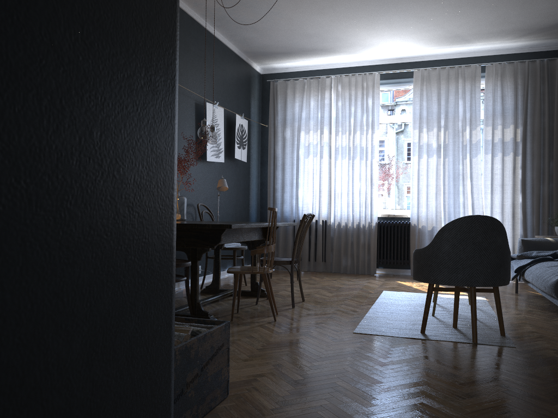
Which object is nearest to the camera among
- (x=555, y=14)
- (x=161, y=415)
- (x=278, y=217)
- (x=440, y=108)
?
(x=161, y=415)

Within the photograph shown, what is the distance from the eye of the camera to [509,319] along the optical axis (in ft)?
12.4

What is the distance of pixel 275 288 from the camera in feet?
17.3

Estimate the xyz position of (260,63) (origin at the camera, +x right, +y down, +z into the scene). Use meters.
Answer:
(-0.26, -2.22, 6.99)

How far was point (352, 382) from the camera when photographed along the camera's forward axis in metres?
2.29

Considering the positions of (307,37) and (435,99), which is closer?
(307,37)

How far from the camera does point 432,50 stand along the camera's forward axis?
6347mm

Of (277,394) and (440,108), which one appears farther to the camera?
(440,108)

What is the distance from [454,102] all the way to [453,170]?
2.94 ft

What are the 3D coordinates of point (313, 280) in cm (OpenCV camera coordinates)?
(42, 79, 600)

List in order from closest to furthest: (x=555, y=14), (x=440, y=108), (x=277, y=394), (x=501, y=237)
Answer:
(x=277, y=394) → (x=501, y=237) → (x=555, y=14) → (x=440, y=108)

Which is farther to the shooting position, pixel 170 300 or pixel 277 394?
pixel 277 394

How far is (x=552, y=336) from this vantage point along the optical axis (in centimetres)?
327

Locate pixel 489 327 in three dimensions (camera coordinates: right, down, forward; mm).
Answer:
(1509, 798, 3463)

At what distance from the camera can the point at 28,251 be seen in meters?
0.96

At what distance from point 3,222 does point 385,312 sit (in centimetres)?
346

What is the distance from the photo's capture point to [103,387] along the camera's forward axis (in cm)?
118

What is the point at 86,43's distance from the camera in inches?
43.5

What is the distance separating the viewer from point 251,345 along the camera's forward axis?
2.91 meters

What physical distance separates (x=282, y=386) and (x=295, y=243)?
6.68 feet

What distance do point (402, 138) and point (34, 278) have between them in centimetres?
647

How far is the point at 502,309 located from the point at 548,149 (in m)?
2.75

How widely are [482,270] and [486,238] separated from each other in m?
0.21
